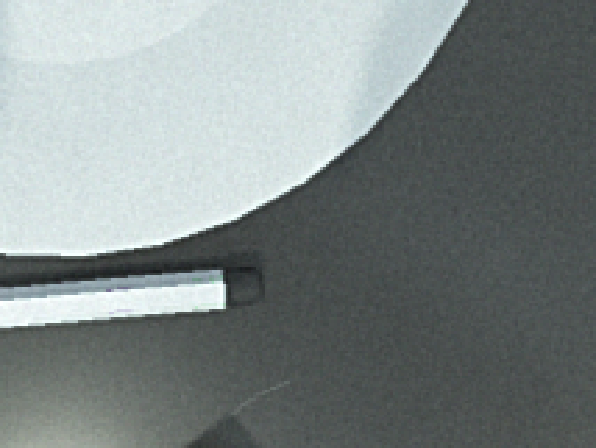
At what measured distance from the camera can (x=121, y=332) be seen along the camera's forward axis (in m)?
0.208

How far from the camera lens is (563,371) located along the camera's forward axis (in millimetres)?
226

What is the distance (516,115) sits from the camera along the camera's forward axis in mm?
218

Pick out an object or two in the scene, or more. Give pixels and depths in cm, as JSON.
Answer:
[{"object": "pencil", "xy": [82, 301], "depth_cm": 19.8}]

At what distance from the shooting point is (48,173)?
18.7 centimetres

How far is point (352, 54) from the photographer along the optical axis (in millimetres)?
194
